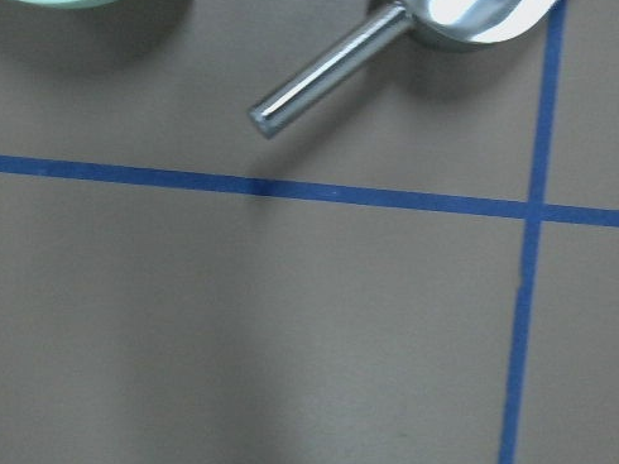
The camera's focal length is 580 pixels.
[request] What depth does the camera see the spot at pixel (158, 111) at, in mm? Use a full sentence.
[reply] The spot at pixel (158, 111) appears at a camera distance of 337 mm.
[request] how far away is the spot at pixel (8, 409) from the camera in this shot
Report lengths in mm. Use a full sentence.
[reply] The estimated depth of the spot at pixel (8, 409) from the camera is 349 mm.
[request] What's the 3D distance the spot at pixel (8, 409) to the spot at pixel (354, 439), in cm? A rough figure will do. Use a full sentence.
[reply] The spot at pixel (354, 439) lies at a distance from the spot at pixel (8, 409) of about 20 cm.
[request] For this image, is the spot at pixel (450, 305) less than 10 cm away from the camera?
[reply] Nope.
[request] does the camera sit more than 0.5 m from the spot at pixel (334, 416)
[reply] Nope.
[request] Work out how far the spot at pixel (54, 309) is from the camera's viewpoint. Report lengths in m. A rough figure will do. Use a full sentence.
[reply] In camera coordinates, the spot at pixel (54, 309) has a depth of 0.34 m.
